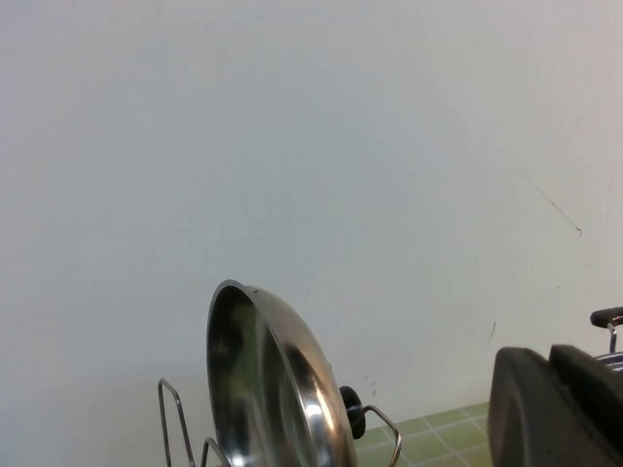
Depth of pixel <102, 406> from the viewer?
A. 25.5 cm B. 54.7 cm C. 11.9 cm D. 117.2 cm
B. 54.7 cm
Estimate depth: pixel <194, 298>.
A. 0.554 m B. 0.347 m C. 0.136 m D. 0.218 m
A. 0.554 m
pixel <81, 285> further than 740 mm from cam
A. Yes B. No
B. No
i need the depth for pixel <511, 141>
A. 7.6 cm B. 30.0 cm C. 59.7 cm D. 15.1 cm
C. 59.7 cm
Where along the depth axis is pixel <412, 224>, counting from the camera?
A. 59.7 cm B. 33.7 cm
A. 59.7 cm
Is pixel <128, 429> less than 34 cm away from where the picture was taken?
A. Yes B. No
B. No
